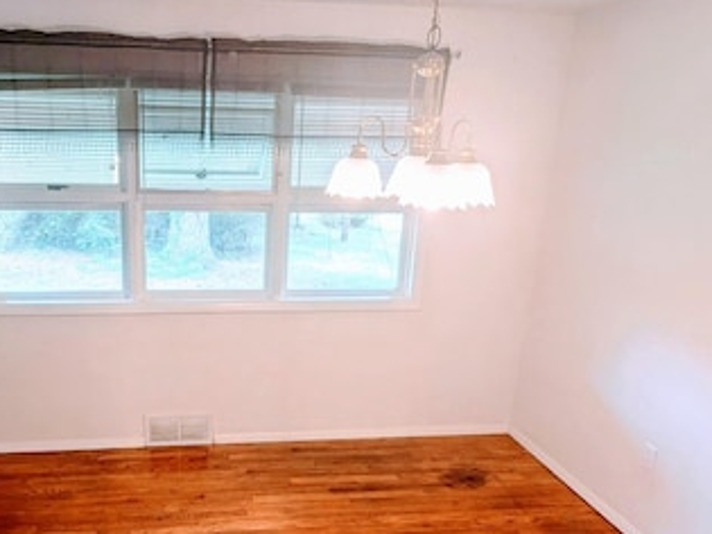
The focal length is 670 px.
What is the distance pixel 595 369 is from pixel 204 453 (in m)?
2.04

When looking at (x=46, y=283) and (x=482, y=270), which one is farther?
(x=482, y=270)

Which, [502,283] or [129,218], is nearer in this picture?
[129,218]

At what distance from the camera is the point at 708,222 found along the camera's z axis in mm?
2890

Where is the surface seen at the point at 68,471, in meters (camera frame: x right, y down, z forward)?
(-1.48, 1.06, 3.18)

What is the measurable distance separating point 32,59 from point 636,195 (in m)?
2.77

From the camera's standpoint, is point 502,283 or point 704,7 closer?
point 704,7

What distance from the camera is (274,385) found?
371cm

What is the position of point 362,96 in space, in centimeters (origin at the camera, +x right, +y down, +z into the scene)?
(0, -83, 349)

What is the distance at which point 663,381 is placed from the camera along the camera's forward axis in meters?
3.07

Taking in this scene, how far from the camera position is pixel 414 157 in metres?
1.94

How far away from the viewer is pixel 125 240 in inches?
131

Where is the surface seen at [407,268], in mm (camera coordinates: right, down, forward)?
(260, 23, 3866)

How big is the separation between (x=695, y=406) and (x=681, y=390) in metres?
0.09

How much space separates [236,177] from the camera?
343 centimetres

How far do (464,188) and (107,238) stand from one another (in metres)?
2.17

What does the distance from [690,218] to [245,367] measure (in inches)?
84.9

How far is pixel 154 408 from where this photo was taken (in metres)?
3.52

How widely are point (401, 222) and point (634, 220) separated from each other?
112 cm

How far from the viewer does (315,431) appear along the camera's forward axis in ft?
12.6

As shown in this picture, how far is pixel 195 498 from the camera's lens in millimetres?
3062
